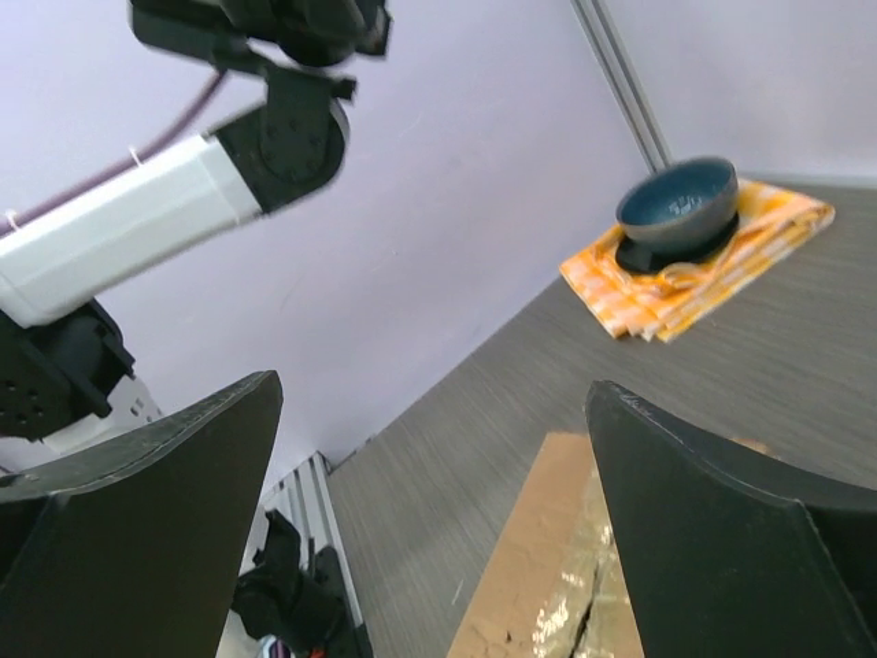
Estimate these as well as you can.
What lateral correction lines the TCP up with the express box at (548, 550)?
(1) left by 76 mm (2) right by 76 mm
(2) right by 76 mm
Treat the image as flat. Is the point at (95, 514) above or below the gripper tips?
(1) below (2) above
(1) below
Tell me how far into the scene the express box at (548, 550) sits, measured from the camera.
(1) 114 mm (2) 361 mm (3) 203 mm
(2) 361 mm
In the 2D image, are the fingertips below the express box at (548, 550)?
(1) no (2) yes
(1) no
